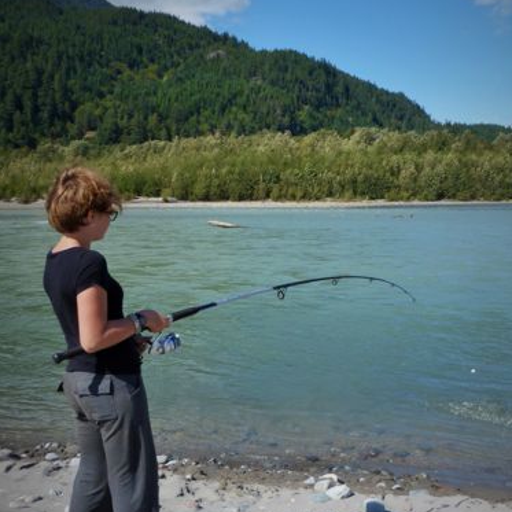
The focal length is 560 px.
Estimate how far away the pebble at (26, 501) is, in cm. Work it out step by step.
Edge pixels: (10, 503), (43, 498)
Real size ≈ 33.4 cm
Apparent size = √((43 - 10)² + (503 - 498)²) = 33 px
Distance = focal length · real size / apparent size = 560 · 33.4 / 33 = 566.8 cm
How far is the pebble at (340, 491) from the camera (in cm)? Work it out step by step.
Edge pixels: (325, 495), (351, 489)
Real size ≈ 27.2 cm
Apparent size = √((351 - 325)² + (495 - 489)²) = 27 px
Distance = focal length · real size / apparent size = 560 · 27.2 / 27 = 564.1 cm
